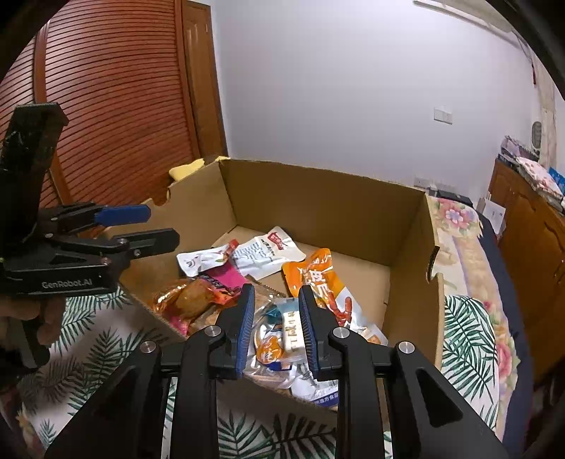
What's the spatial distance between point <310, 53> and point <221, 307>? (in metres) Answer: 1.854 metres.
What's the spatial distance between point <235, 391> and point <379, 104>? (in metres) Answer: 1.842 metres.
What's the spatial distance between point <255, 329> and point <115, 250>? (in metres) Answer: 0.168 metres.
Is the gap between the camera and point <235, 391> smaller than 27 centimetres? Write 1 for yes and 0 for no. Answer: 1
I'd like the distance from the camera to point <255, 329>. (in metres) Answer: 0.224 metres.
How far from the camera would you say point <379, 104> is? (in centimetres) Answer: 132.8 centimetres.
